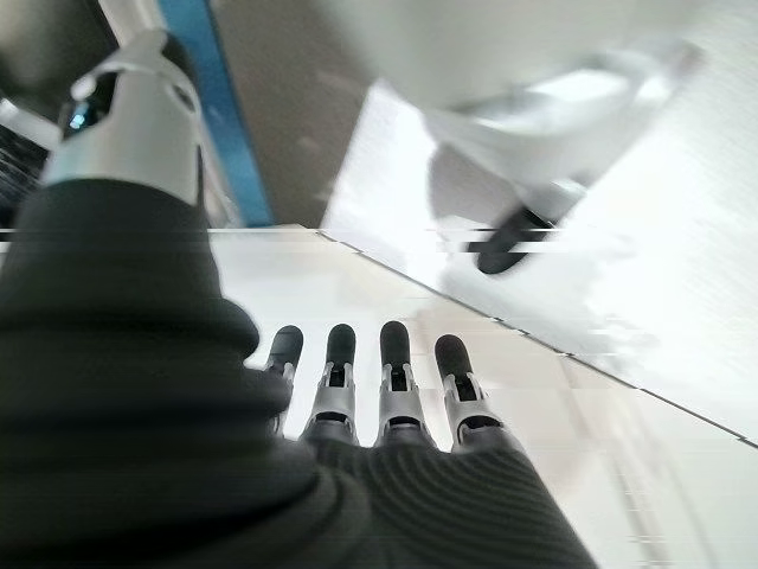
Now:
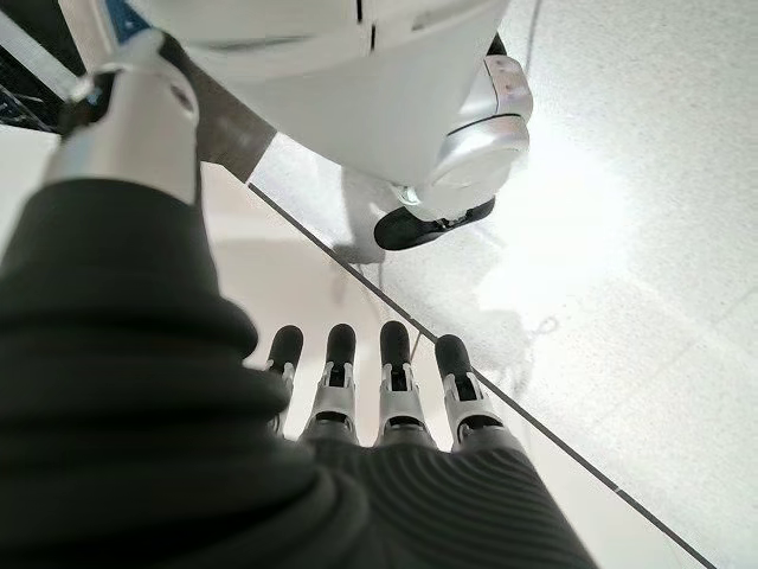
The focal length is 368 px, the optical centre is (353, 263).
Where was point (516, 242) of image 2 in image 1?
[634, 226]
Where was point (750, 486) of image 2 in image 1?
out of view
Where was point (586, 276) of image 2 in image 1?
[731, 245]
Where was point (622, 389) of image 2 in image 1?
out of view
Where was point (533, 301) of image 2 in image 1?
[673, 287]
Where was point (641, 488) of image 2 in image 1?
out of view
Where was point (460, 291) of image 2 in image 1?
[579, 294]
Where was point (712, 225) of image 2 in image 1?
out of view
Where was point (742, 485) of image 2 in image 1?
out of view
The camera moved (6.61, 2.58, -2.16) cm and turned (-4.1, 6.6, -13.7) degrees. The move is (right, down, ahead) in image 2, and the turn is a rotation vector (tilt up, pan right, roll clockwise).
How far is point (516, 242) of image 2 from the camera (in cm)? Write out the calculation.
Match in image 1: (634, 226)
Lens distortion: too large to triangulate
Depth ≈ 53.1 cm
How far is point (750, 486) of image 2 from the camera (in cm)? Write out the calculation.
Match in image 1: out of view, so can't triangulate
Depth ≈ 50.5 cm
